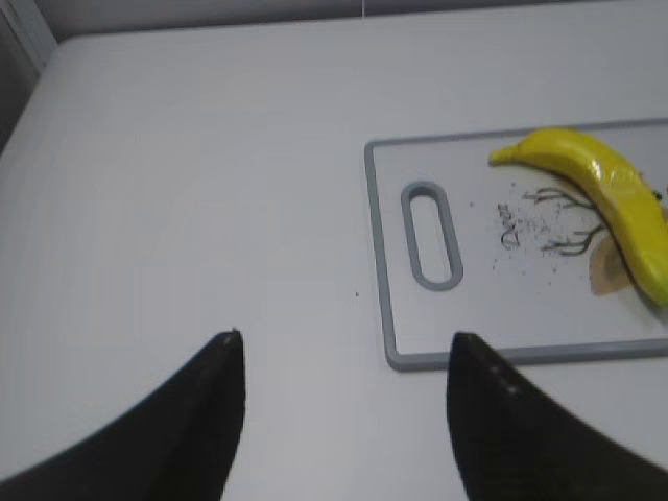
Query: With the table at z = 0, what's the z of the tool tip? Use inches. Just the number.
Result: 9.4
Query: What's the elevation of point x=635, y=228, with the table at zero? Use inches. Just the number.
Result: 1.3
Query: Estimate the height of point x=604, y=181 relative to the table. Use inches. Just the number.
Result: 1.3
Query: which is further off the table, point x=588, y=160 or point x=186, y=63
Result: point x=588, y=160
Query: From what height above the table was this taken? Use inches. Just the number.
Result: 14.0
